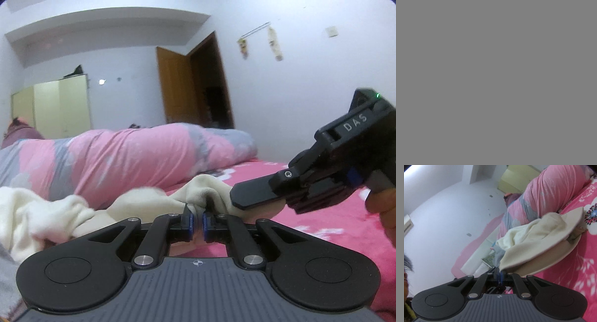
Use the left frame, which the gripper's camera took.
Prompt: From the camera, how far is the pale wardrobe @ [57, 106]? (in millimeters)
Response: 1612 millimeters

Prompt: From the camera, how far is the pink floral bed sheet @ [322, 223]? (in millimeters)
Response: 345 millimeters

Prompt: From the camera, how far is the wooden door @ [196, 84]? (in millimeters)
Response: 2860 millimeters

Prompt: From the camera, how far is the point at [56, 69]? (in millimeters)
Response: 1790 millimeters

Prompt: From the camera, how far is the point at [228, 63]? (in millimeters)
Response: 2086 millimeters

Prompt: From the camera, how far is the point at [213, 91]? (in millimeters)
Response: 2599 millimeters

